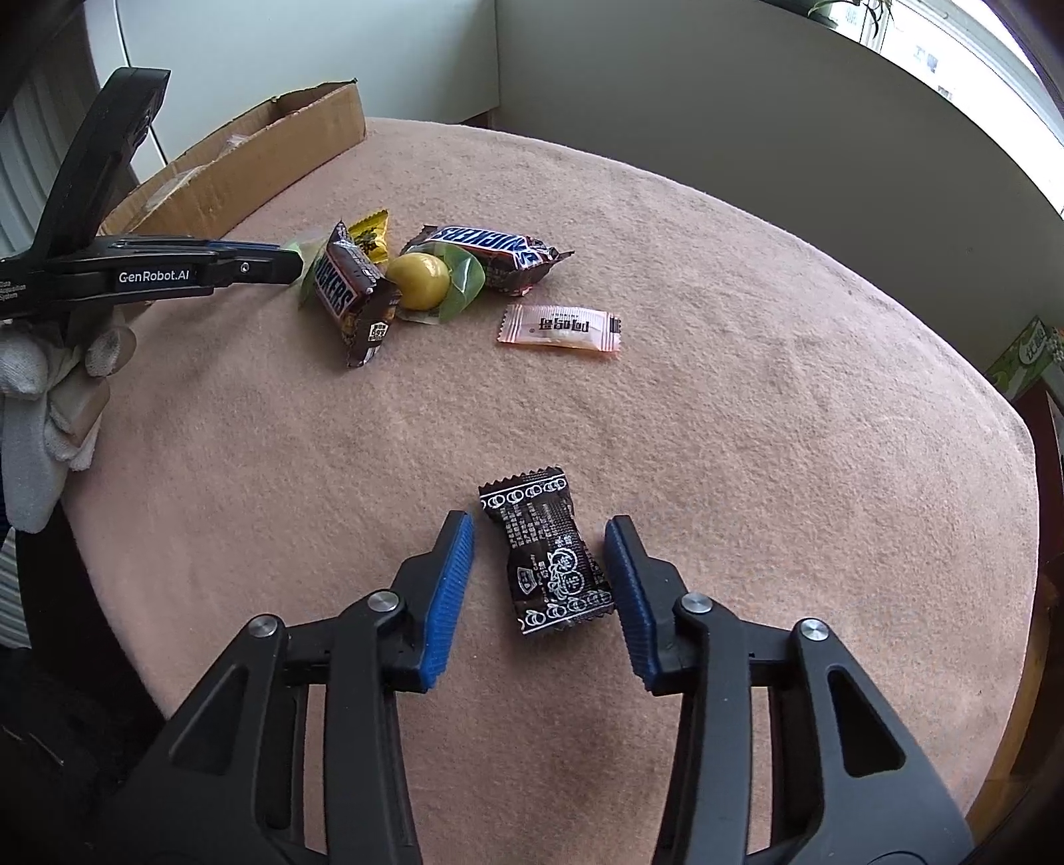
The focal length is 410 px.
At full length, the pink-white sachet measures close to 51 mm.
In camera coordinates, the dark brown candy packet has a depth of 112 mm.
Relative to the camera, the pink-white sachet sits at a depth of 163 mm.
